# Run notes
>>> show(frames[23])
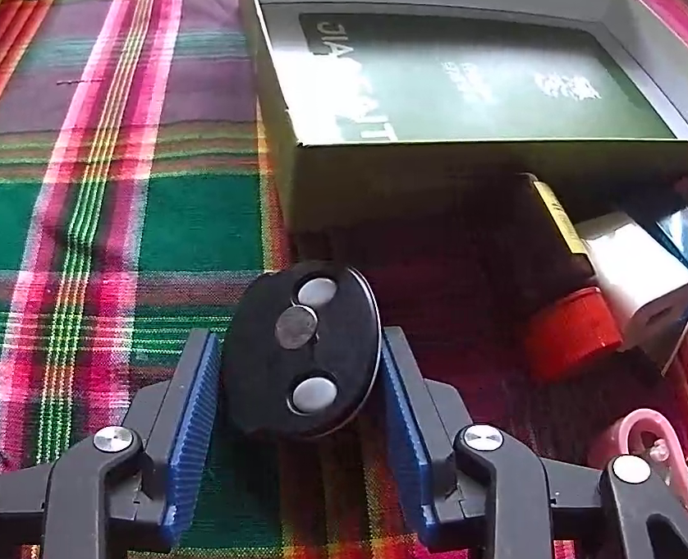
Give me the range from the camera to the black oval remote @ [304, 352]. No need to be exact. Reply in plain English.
The camera is 12 cm from the black oval remote @ [304, 352].

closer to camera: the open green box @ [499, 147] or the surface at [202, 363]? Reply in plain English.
The nearer one is the surface at [202, 363].

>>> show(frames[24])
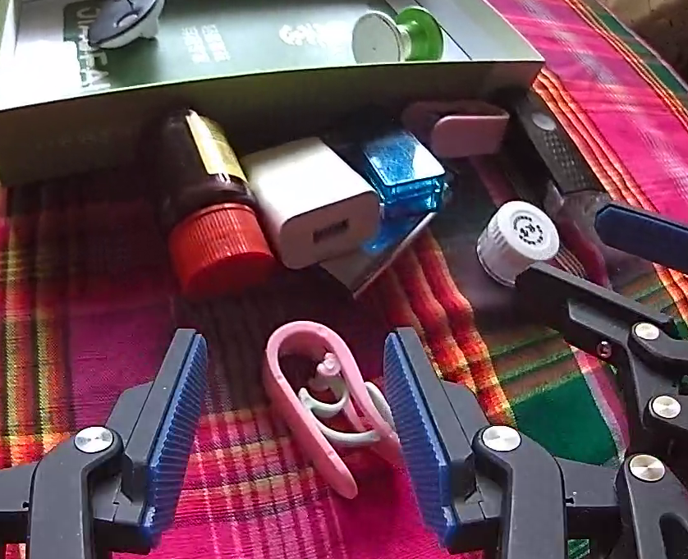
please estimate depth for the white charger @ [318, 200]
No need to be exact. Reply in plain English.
14 cm or so.

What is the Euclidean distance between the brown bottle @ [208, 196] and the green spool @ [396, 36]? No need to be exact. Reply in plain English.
roughly 12 cm

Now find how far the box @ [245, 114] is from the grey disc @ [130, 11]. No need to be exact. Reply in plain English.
That's roughly 8 cm.

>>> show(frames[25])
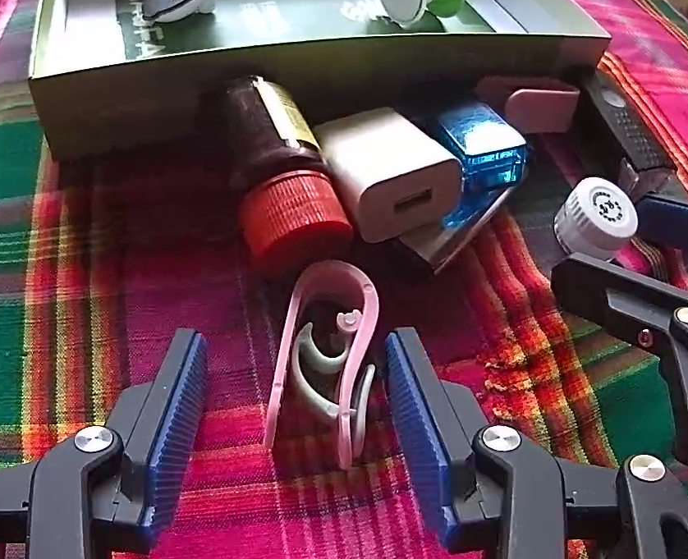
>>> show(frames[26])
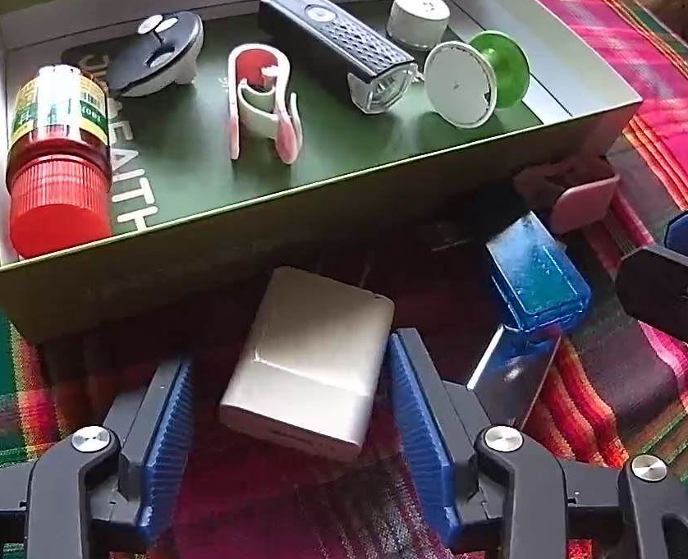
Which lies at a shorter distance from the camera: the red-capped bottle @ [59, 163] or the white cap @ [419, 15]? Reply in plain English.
The red-capped bottle sits closer.

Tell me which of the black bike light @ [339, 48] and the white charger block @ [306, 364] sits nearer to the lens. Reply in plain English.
The closer one is the white charger block.

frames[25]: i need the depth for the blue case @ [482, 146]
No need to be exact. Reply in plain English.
I'd say 15 cm.

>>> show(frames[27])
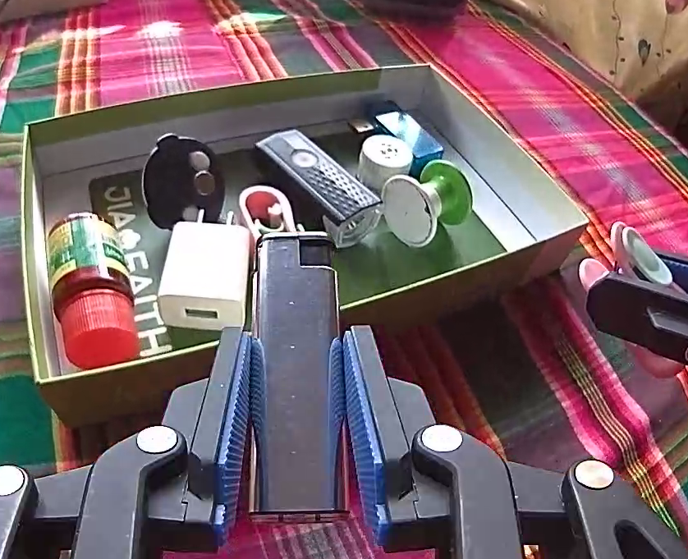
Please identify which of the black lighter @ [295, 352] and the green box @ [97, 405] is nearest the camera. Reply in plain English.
the black lighter

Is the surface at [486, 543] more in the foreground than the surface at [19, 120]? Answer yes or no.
Yes.

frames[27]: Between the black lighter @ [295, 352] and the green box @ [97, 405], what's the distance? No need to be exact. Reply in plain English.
Close to 8 cm.

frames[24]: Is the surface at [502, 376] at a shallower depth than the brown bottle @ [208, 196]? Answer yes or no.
No.

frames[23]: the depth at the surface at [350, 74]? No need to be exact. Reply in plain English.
Close to 19 cm.

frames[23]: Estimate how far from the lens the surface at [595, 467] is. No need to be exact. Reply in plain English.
Its depth is about 12 cm.

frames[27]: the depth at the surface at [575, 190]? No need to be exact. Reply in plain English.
30 cm, roughly.

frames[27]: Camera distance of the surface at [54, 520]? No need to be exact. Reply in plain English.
Around 6 cm.

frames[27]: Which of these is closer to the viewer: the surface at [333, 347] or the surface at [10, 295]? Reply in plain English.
Should be the surface at [333, 347].

